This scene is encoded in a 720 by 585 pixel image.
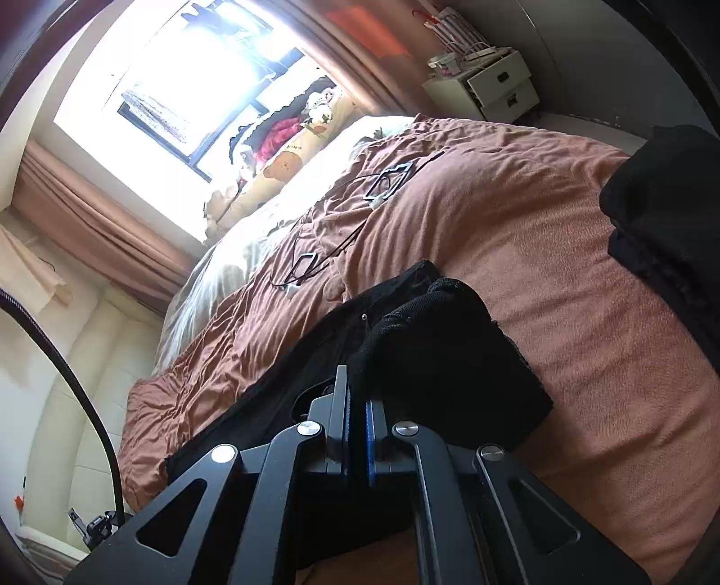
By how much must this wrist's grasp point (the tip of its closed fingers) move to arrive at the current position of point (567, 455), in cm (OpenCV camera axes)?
(14.7, 6.8, 0.8)

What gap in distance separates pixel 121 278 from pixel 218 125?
1400 millimetres

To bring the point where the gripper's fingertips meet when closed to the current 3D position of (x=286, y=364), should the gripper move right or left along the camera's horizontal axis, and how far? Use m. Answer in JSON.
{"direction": "left", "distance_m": 0.110}

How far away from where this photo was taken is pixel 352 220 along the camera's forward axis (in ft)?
1.681

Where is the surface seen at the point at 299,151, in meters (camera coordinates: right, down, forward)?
(-0.301, -0.818, 1.322)

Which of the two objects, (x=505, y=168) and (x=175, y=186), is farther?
(x=175, y=186)

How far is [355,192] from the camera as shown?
583 millimetres

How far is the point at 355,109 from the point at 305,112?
0.967 ft

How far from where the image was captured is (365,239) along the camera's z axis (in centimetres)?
45.6

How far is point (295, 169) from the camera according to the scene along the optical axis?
1.355 meters

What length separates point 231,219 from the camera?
4.671 ft

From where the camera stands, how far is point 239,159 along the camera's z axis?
1382mm

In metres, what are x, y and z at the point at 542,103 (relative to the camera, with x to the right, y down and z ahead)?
(0.946, -1.036, 0.935)

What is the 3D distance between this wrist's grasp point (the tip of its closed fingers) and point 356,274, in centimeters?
31.1

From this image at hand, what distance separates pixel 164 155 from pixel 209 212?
988mm

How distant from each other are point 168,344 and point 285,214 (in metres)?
0.766

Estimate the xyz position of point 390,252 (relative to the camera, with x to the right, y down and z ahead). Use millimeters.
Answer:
(49, -78, 404)

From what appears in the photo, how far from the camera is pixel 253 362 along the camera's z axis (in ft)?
1.723

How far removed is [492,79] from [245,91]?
1.848m

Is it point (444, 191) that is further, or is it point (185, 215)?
point (185, 215)

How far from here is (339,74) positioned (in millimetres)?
1065

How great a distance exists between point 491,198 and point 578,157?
14.2cm

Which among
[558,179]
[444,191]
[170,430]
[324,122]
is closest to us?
[558,179]

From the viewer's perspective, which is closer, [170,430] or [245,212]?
[170,430]

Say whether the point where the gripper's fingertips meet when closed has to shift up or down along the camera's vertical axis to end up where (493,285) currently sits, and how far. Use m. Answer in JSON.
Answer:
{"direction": "up", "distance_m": 0.057}

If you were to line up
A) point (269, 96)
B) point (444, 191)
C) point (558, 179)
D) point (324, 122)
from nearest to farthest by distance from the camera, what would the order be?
point (558, 179)
point (444, 191)
point (324, 122)
point (269, 96)

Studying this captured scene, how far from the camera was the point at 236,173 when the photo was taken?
1.379 metres
